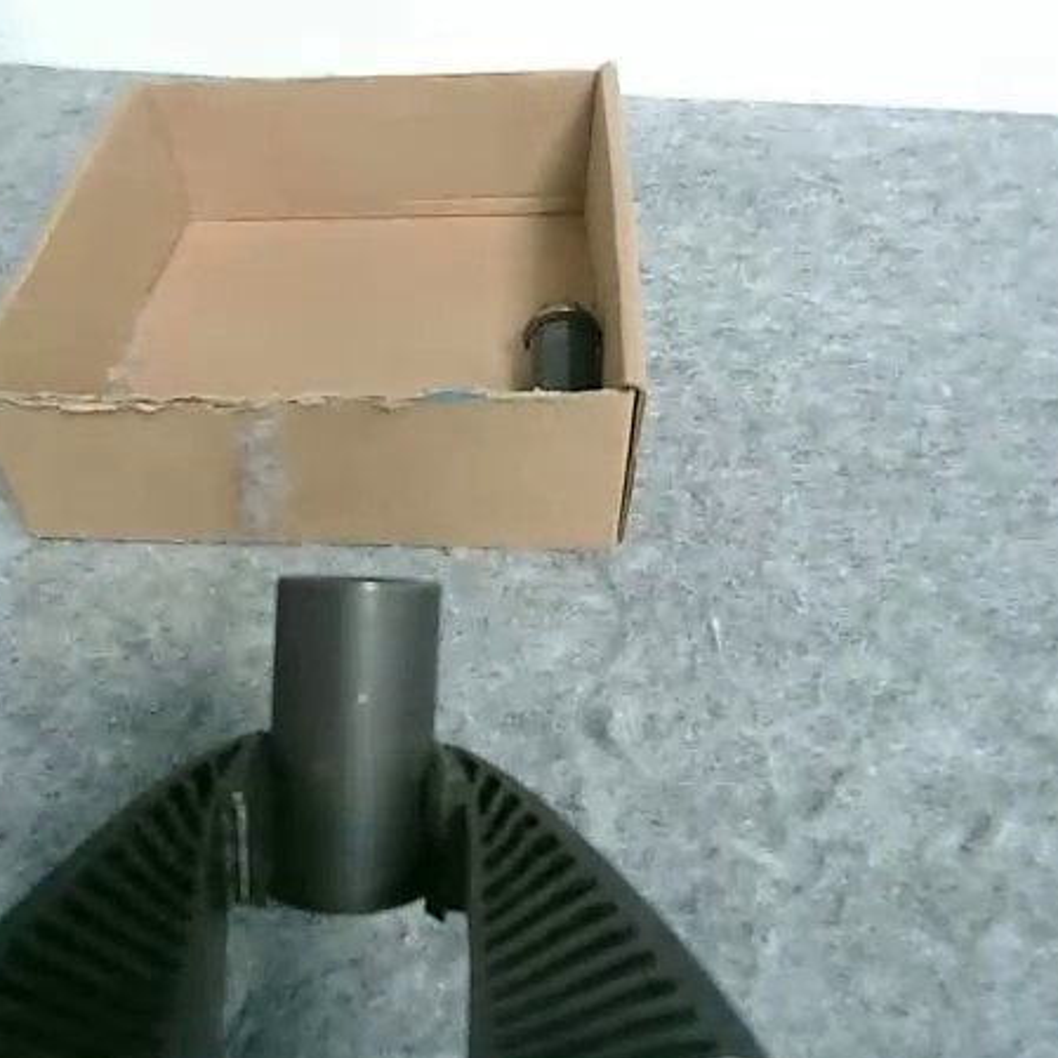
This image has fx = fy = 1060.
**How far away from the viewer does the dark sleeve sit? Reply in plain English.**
4.2 inches, roughly.

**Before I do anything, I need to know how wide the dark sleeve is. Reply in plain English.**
Something like 0.7 inches.

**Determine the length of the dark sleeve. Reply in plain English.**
It's about 1.3 inches long.

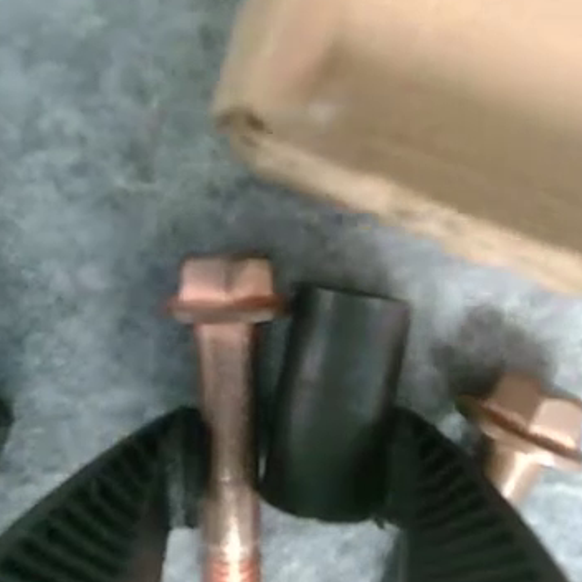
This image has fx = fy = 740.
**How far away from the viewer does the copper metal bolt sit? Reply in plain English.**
4.6 inches, roughly.

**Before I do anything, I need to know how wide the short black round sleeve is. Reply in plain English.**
Something like 0.7 inches.

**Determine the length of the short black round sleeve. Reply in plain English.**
It's about 1.4 inches long.

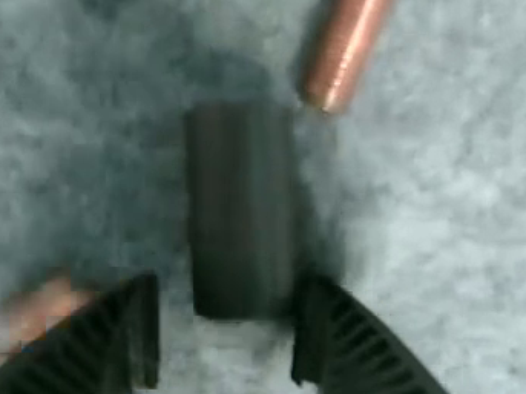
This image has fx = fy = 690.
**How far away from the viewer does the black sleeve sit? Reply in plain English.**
4.5 inches, roughly.

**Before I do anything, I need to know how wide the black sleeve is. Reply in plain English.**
Something like 0.8 inches.

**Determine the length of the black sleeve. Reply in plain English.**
It's about 1.4 inches long.

